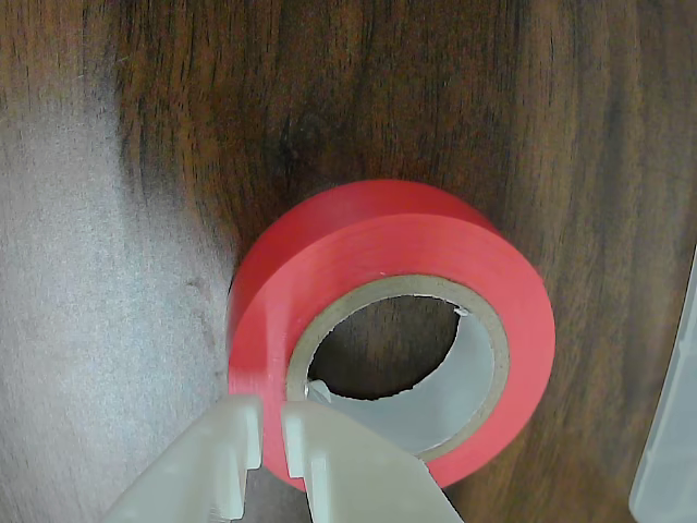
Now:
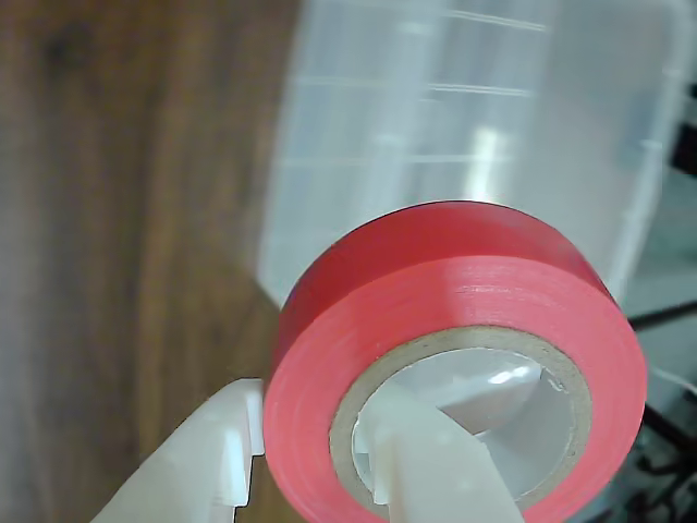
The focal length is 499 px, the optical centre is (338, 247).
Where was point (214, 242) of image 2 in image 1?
hidden
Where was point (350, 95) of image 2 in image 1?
out of view
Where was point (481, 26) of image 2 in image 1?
out of view
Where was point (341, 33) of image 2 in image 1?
out of view
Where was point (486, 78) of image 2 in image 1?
out of view
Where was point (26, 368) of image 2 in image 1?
out of view
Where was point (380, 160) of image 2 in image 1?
out of view
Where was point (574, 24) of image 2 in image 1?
out of view
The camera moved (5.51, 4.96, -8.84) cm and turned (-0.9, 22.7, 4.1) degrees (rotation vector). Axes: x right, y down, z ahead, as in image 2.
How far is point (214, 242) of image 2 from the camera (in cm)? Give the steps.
Same point in image 1: hidden, so can't triangulate
Estimated depth ~ 23.5 cm
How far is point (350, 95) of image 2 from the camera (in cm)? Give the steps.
Same point in image 1: out of view, so can't triangulate
Estimated depth ~ 23.9 cm
